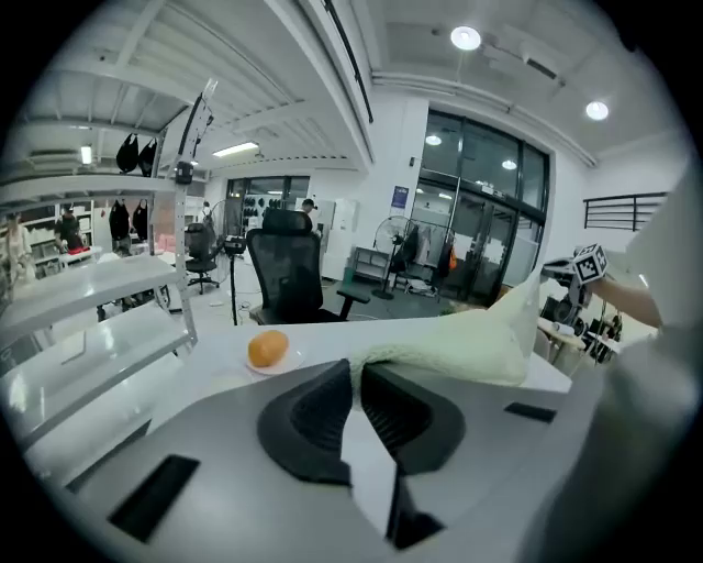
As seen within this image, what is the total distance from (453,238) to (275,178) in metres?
4.816

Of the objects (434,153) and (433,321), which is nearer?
(433,321)

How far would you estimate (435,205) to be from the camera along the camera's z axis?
3.181 meters

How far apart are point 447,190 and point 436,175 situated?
41.2 centimetres

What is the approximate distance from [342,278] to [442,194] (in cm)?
284.2

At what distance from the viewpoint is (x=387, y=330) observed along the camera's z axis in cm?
53.3

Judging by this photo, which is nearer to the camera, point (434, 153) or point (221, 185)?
point (434, 153)

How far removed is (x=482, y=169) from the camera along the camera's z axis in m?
2.735

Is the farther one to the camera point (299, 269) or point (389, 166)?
point (389, 166)

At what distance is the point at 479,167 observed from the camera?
9.009 ft

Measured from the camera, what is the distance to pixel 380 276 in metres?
3.438

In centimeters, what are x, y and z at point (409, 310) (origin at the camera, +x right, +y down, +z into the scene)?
(93.6, 47.7, 257.6)

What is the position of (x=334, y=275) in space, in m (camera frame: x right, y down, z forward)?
(-0.339, -0.116, 3.338)

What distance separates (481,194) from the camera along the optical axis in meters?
2.864

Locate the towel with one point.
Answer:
(460, 348)

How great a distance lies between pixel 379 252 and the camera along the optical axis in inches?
130.19

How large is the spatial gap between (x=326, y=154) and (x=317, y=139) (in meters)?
0.673

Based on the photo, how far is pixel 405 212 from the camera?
315.7cm
